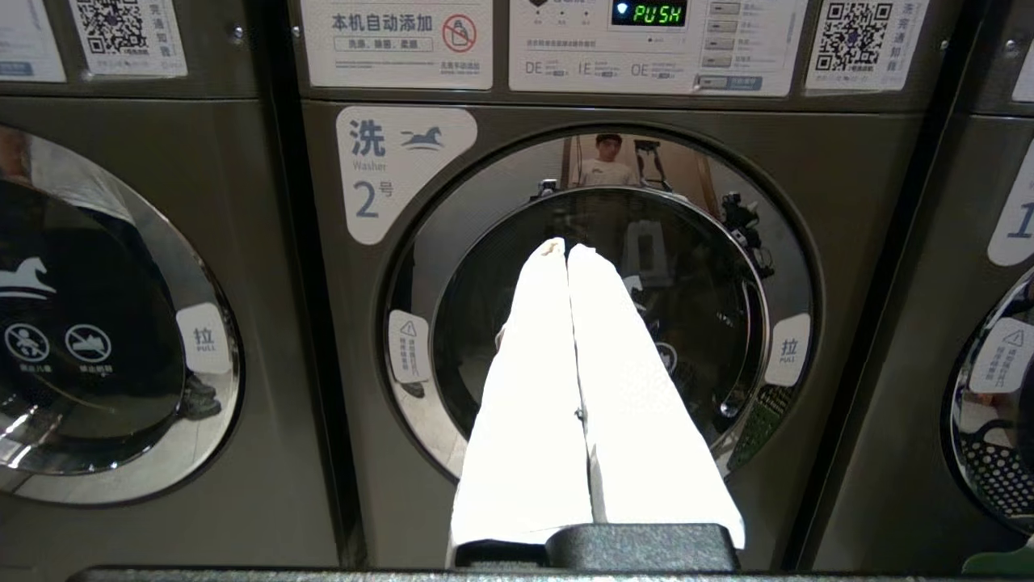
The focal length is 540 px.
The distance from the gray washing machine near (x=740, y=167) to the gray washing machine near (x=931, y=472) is 51.1 centimeters.
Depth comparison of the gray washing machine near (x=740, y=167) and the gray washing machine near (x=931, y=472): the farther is the gray washing machine near (x=931, y=472).
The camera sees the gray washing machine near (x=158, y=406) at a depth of 72.5 centimeters.
